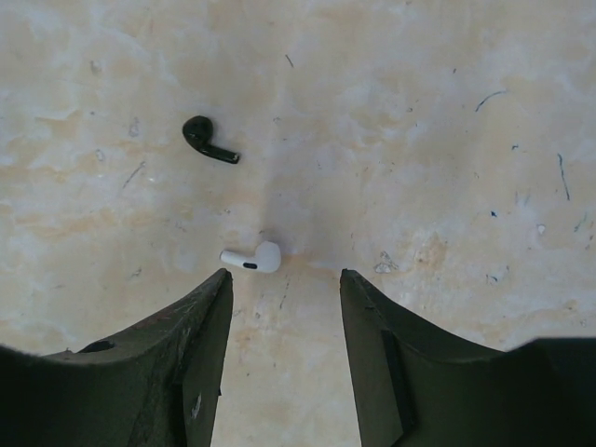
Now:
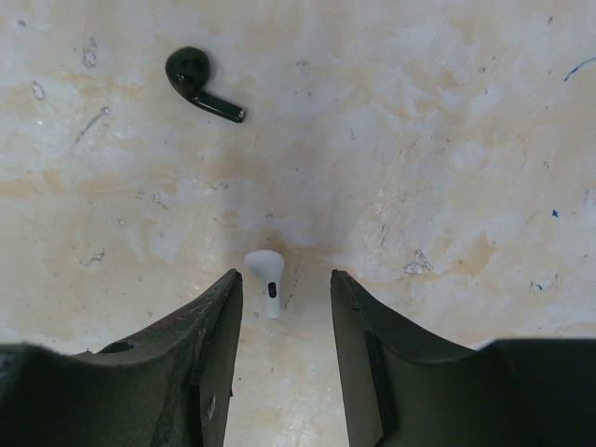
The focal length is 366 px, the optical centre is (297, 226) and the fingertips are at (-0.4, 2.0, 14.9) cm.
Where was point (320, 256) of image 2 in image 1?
[305, 262]
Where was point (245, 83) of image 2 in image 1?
[238, 136]
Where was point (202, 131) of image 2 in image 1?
[209, 173]
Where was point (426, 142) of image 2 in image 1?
[376, 166]
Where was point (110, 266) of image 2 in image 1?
[145, 279]
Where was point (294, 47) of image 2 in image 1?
[270, 108]
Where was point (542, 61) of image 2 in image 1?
[455, 99]
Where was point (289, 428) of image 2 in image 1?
[293, 422]
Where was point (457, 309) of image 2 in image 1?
[426, 302]
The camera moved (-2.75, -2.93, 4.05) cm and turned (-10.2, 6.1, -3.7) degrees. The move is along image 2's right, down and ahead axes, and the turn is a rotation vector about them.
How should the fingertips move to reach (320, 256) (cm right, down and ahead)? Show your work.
Same point in image 1: (305, 262)
Lens distortion: small
Corrected for the turn = (305, 262) rotated by (10.2, -6.1, 3.7) degrees = (266, 196)
Shift in y = 196 - 256 = -60 px
Pixels from centre = 196 - 226 = -30 px
Depth = (focal length × move down - pixels from centre × move ahead) / shift = (366 × (-2.93) - (-30) × 4.05) / (-60) = (-1072.38 - (-121.5)) / (-60) = -950.88 / (-60) = 15.8 cm
Right of the camera = (x - centre x) × depth / focal length = (320 - 297) × 15.8 / 366 = 1.0 cm
Down from the camera = (y - centre y) × depth / focal length = (256 - 226) × 15.8 / 366 = 1.3 cm
Offset = (right, down, depth) - fingertips = (1.0, 1.3, 15.8) - (-0.4, 2.0, 14.9) = (1.4, -0.7, 0.9) cm
Would closing now pinch that exact spot? maybe
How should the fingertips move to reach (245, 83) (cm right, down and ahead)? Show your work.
Same point in image 1: (238, 136)
Lens distortion: small
Corrected for the turn = (238, 136) rotated by (10.2, -6.1, 3.7) degrees = (201, 54)
Shift in x = 201 - 245 = -44 px
Pixels from centre = 201 - 297 = -96 px
Depth = (focal length × move right - pixels from centre × move ahead) / shift = (366 × (-2.75) - (-96) × 4.05) / (-44) = (-1006.5 - (-388.8)) / (-44) = -617.7 / (-44) = 14.0 cm
Right of the camera = (x - centre x) × depth / focal length = (245 - 297) × 14.0 / 366 = -2.0 cm
Down from the camera = (y - centre y) × depth / focal length = (83 - 226) × 14.0 / 366 = -5.5 cm
Offset = (right, down, depth) - fingertips = (-2.0, -5.5, 14.0) - (-0.4, 2.0, 14.9) = (-1.6, -7.5, -0.9) cm
Would closing now pinch that exact spot? no
